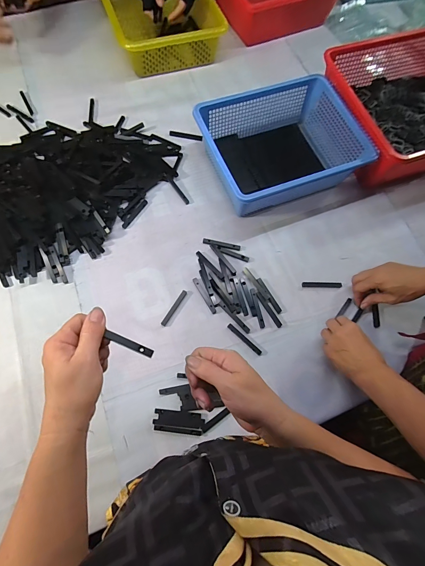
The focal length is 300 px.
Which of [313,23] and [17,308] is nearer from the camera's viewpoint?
[17,308]

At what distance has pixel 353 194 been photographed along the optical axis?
2.170 feet

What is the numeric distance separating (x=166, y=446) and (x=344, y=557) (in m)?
0.34

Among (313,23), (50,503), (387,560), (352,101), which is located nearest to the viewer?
(387,560)

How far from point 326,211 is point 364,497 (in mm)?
566

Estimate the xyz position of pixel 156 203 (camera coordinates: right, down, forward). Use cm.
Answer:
(-11.8, -16.8, 63.5)

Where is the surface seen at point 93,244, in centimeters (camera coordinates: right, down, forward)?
(-23.2, -7.4, 57.8)

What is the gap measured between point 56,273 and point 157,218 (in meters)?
0.22

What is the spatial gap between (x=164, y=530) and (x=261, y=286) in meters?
0.42

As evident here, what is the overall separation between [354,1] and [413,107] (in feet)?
1.50

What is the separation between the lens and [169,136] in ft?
2.30

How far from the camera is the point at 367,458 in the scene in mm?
315

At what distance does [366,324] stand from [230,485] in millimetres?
446

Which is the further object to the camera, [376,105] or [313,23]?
[313,23]

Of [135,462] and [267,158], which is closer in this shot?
[135,462]

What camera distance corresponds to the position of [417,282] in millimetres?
466

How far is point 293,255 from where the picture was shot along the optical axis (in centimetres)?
61.8

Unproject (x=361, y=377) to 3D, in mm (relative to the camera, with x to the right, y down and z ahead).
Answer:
(214, 136, 429)

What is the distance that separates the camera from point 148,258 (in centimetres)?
59.1

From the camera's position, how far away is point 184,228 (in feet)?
2.02

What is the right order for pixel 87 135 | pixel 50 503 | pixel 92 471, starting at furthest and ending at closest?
1. pixel 87 135
2. pixel 92 471
3. pixel 50 503

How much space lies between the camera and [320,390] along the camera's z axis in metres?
0.52

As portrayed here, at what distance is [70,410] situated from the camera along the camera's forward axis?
254mm
